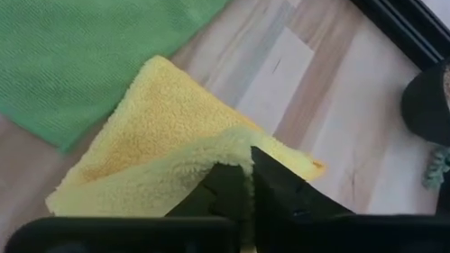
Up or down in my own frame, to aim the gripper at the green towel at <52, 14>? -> Up.
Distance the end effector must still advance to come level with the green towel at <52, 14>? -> Approximately 12.6 cm.
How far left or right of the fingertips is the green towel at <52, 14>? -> 12.8 cm left.
